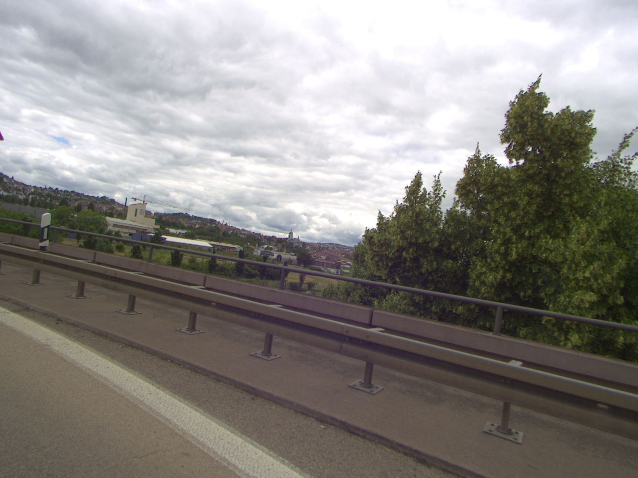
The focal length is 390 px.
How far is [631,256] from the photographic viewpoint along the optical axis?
6549 millimetres

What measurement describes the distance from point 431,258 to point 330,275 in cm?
337

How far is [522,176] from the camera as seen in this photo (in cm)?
782

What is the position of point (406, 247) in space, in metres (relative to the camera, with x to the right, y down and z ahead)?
(1.94, 0.19, 8.71)

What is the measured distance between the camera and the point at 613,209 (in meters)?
7.90

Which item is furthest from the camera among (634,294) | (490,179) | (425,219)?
(425,219)

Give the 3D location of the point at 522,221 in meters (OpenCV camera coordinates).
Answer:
(3.82, -0.32, 7.39)

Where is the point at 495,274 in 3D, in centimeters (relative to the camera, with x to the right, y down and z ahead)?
(320, 62, 712)

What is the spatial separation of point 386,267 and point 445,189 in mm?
2080

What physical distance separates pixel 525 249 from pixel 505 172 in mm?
1605

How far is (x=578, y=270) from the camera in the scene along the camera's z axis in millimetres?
6157

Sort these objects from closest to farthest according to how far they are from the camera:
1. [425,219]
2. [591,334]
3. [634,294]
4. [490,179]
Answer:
[591,334] → [634,294] → [490,179] → [425,219]

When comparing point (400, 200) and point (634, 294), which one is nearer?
point (634, 294)

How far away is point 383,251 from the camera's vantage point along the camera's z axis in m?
8.68

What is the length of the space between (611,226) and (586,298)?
284cm

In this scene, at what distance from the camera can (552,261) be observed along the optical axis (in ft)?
23.3

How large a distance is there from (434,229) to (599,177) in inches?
124

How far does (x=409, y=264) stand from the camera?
27.2 ft

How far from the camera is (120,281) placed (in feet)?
18.9

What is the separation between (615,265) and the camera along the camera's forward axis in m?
6.43

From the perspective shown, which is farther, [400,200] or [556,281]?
[400,200]

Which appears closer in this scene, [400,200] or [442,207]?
[400,200]

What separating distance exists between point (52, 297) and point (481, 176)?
27.2 ft
